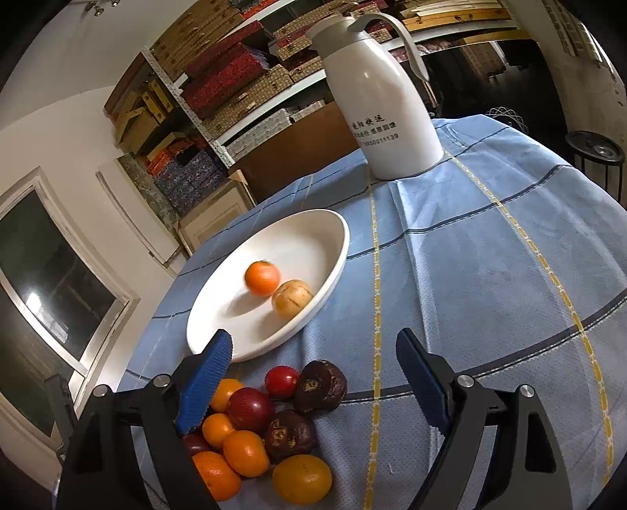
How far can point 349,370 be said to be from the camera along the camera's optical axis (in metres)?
0.18

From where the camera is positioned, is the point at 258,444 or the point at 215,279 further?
the point at 215,279

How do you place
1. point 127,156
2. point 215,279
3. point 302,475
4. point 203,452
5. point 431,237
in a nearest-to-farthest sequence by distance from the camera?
1. point 302,475
2. point 203,452
3. point 431,237
4. point 215,279
5. point 127,156

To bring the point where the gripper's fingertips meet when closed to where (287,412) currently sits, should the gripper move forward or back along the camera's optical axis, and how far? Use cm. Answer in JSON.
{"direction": "forward", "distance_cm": 2.5}

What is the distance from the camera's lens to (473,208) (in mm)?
219

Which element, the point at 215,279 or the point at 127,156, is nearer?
the point at 215,279

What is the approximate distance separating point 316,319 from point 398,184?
9.37 inches

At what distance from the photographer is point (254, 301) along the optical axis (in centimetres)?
31.2

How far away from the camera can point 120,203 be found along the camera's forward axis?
112.3 centimetres

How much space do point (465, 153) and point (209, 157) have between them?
1.39m

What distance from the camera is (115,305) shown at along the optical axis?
1090 millimetres

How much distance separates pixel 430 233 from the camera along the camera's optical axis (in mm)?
235

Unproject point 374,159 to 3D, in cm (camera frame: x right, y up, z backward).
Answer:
(9.8, 18.0, -36.7)

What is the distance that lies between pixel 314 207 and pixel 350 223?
14.3 centimetres

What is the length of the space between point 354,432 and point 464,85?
202.3 cm

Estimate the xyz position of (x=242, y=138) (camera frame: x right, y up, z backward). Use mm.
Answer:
(-398, 705, -1143)

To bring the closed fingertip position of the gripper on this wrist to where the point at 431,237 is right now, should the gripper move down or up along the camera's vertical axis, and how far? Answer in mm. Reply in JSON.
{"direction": "up", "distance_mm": 67}

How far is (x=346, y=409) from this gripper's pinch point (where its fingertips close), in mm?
74

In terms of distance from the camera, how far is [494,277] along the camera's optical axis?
0.509ft

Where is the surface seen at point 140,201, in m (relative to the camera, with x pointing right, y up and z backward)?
(-1.169, 0.441, -1.262)

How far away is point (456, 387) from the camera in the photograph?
0.213ft

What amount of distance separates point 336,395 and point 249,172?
1.29m

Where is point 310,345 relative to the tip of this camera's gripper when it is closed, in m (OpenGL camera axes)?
(-0.005, -0.035, -0.086)

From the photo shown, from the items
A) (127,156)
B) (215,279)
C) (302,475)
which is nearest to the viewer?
(302,475)

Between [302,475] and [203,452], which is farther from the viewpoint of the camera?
[203,452]

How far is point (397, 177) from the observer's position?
359mm

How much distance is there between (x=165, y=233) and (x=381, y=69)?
1624 mm
